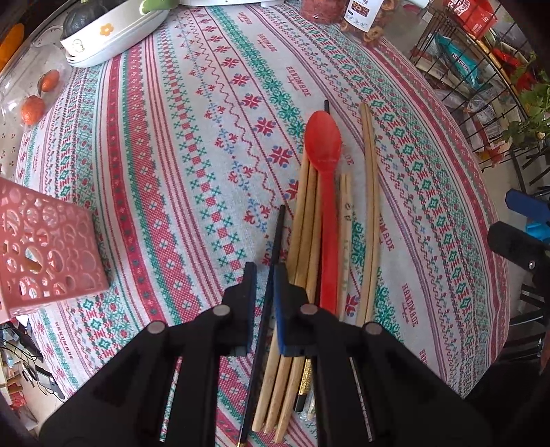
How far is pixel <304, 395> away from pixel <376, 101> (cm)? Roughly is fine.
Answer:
Around 26 cm
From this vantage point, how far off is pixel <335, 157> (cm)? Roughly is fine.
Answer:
Around 13 cm
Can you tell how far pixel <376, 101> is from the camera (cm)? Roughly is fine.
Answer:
Around 16 cm
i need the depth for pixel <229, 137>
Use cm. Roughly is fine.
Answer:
Around 15 cm
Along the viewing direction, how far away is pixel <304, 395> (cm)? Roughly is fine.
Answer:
Around 11 cm
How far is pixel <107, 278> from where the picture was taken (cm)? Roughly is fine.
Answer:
Around 12 cm
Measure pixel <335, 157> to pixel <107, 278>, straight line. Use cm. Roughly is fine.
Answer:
Around 19 cm
